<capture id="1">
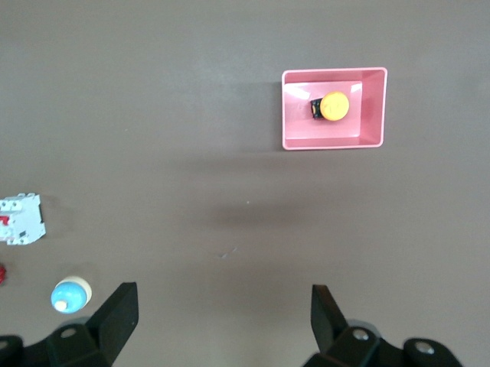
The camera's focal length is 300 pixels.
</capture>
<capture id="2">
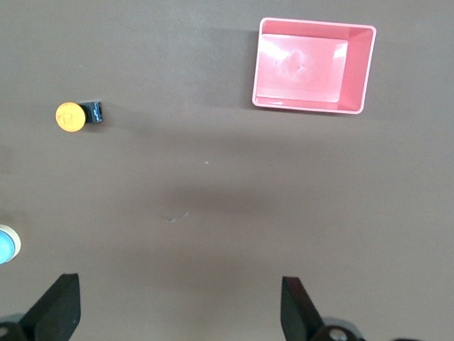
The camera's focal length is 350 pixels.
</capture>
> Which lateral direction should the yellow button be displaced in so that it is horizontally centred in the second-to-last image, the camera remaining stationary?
left
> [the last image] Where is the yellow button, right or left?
left
